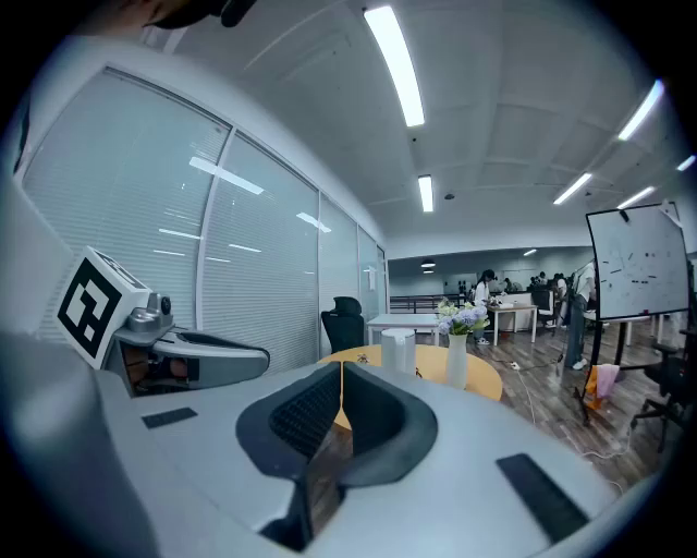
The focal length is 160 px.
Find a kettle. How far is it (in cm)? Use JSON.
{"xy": [398, 352], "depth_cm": 49.5}
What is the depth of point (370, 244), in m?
3.197
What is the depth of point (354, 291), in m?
2.343
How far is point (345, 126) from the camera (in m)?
1.808
